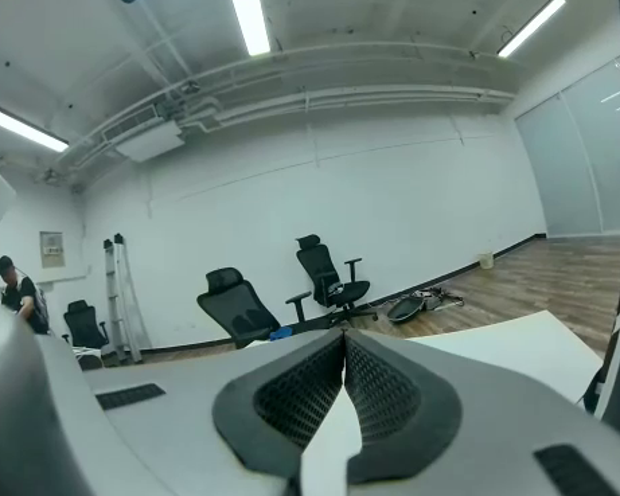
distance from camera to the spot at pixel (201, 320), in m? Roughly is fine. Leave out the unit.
2.67
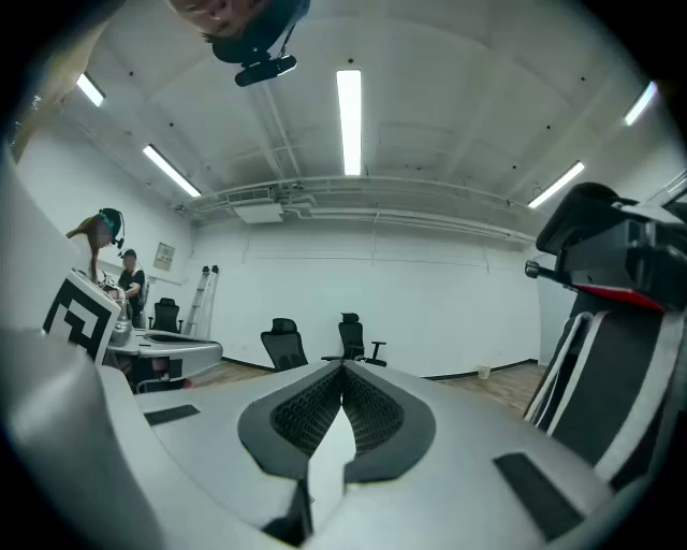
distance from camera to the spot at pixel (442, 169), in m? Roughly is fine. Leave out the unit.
2.33
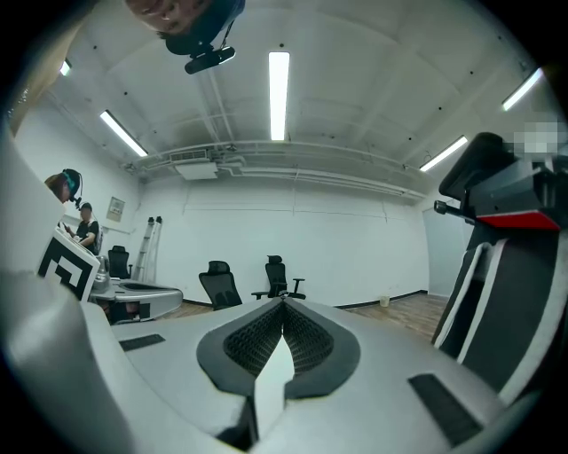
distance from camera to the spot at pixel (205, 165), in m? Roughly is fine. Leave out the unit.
2.22
